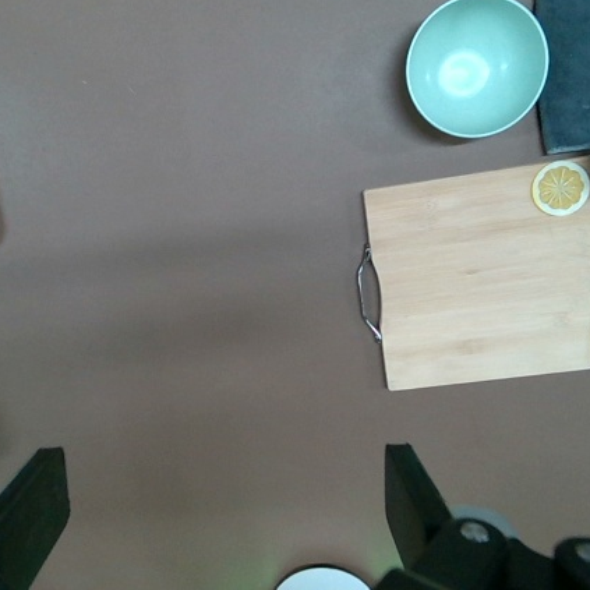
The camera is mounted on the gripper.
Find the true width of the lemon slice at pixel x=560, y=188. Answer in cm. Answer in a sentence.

The lemon slice at pixel x=560, y=188 is roughly 5.9 centimeters across.

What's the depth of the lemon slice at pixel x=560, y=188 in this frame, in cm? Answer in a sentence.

Seen from the camera, the lemon slice at pixel x=560, y=188 lies at a depth of 56.8 centimeters.

